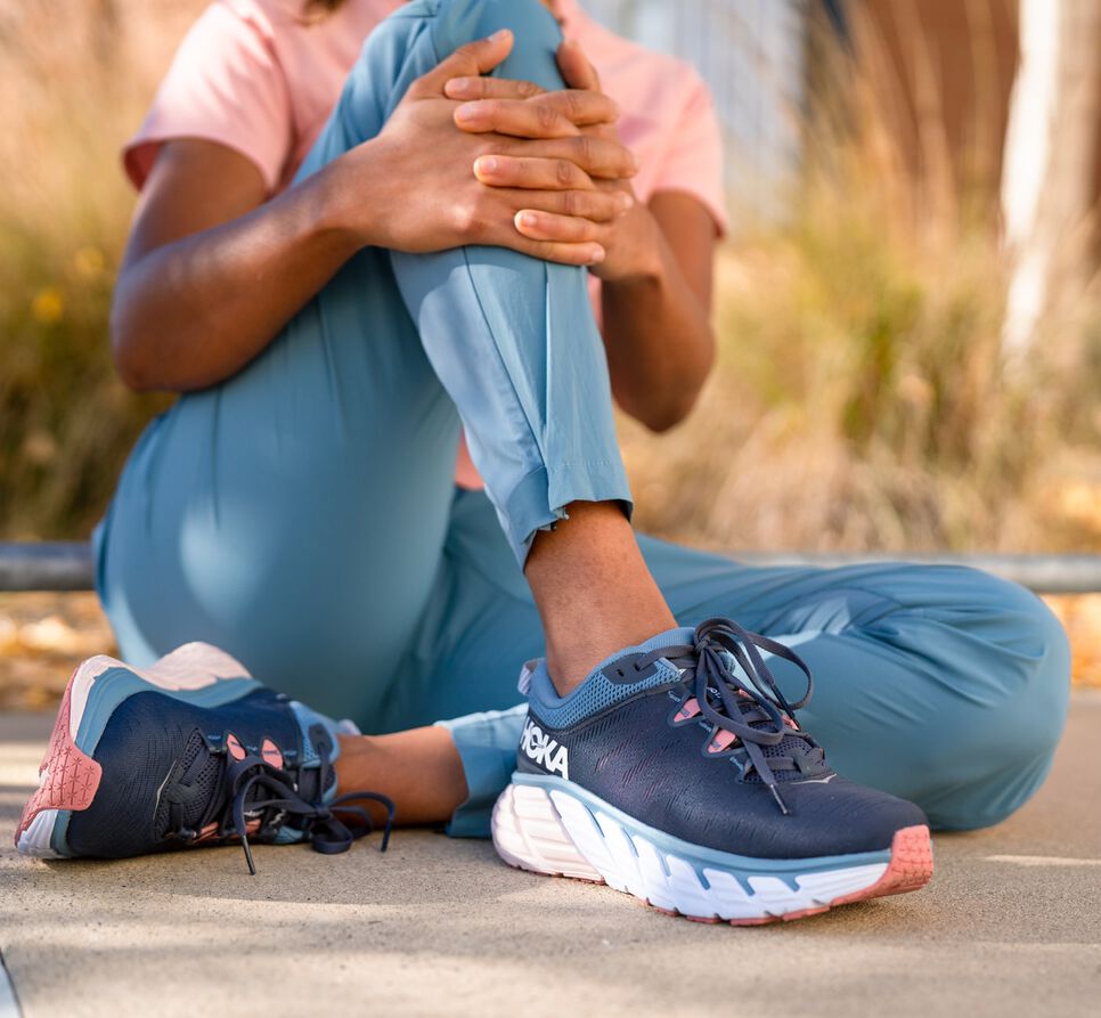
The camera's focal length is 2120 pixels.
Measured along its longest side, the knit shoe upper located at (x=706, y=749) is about 0.26m.
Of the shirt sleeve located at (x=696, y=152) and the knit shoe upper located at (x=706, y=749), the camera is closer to the knit shoe upper.
